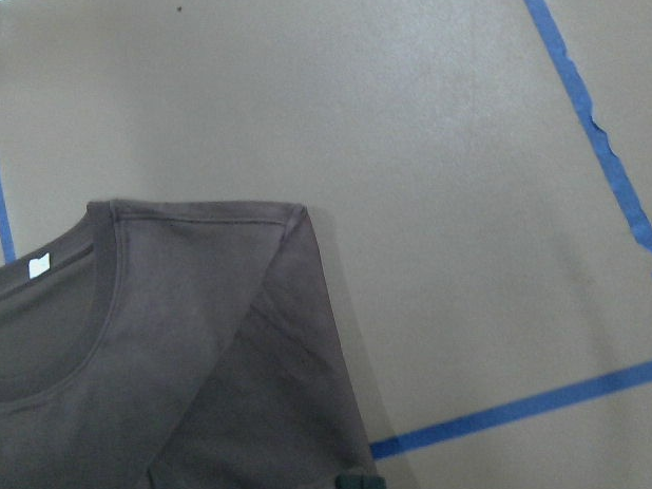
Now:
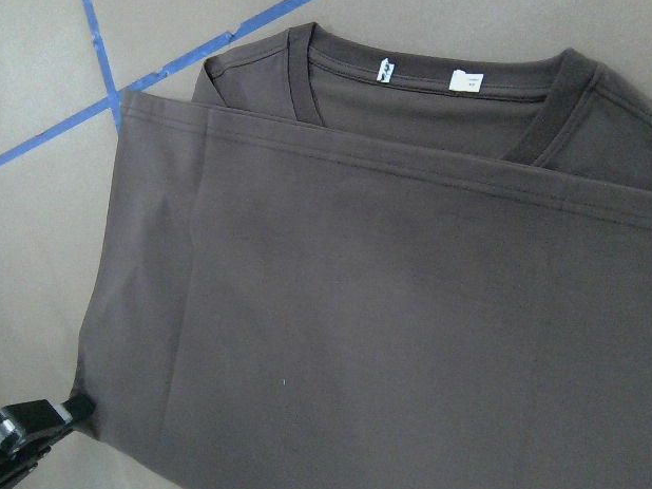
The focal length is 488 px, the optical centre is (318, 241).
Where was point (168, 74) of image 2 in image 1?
out of view
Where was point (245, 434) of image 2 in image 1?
out of view
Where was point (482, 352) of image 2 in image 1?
out of view
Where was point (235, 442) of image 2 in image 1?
out of view
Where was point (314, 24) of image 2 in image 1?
out of view
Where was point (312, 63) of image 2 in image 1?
out of view
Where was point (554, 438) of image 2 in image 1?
out of view
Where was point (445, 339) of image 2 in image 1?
out of view
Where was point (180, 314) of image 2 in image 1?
out of view
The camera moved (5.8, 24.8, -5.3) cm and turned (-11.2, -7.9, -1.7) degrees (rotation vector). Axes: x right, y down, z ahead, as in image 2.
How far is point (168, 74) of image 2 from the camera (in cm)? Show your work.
Match in image 1: out of view, so can't triangulate
Estimated depth: about 40.3 cm
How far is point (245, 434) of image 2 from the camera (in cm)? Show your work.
Match in image 1: out of view, so can't triangulate
Estimated depth: about 38.6 cm
